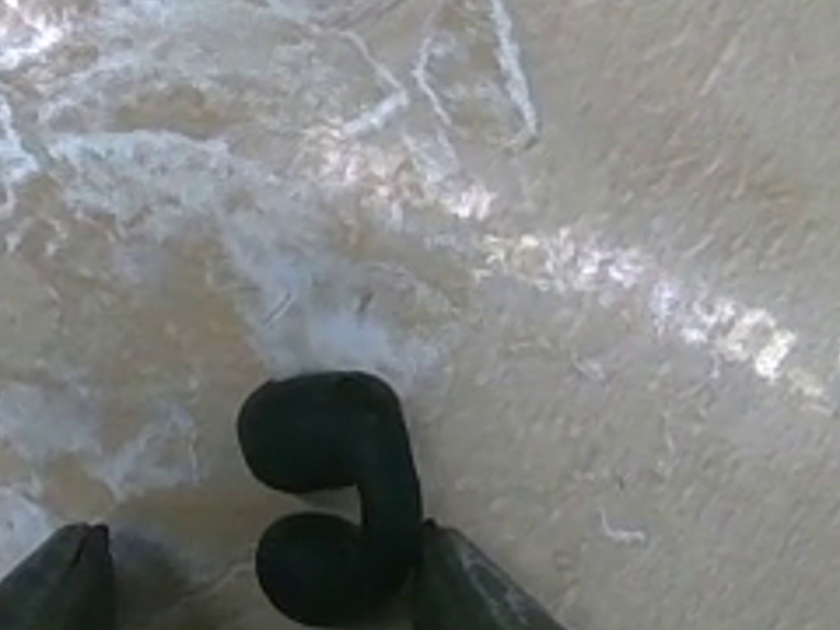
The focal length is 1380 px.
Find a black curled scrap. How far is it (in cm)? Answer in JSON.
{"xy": [320, 432], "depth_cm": 14.8}
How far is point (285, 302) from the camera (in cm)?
15.2
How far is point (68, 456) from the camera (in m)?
0.154
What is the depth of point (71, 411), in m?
0.154
